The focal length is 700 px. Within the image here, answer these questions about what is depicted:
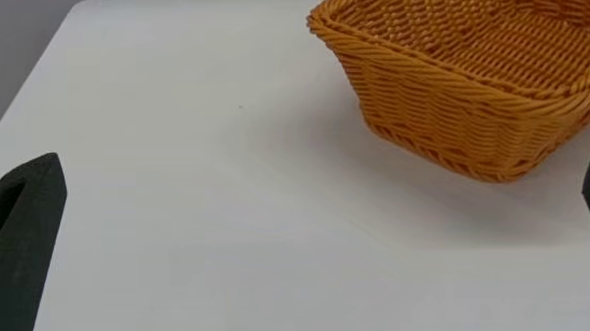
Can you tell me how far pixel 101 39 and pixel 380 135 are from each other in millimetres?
291

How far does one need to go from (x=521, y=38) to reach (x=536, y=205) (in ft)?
0.722

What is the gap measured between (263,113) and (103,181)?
0.133 metres

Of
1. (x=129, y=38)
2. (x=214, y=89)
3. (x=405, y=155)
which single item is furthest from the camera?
(x=129, y=38)

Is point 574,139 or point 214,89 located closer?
point 574,139

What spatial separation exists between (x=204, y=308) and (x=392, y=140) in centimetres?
19.6

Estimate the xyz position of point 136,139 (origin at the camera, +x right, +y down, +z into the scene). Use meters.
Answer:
(-0.118, -0.019, 0.513)

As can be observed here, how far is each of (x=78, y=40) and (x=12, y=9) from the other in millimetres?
140

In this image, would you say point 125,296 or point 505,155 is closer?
point 125,296

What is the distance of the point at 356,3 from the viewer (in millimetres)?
511

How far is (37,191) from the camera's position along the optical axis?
0.105m

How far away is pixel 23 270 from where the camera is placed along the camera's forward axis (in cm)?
9.6

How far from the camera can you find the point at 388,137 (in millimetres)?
501

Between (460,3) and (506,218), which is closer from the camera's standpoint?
(506,218)

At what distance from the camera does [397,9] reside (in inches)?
21.48

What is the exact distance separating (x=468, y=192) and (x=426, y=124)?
0.053 metres

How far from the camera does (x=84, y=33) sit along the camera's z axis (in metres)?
0.652

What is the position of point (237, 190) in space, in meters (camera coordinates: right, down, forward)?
(-0.039, 0.017, 0.461)

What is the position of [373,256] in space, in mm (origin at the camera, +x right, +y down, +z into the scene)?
(46, 54, 410)

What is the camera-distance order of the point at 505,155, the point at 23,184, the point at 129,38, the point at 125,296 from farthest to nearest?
the point at 129,38
the point at 505,155
the point at 125,296
the point at 23,184

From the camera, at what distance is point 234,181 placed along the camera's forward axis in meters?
0.470

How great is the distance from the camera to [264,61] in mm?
600

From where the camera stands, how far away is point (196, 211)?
0.446 meters
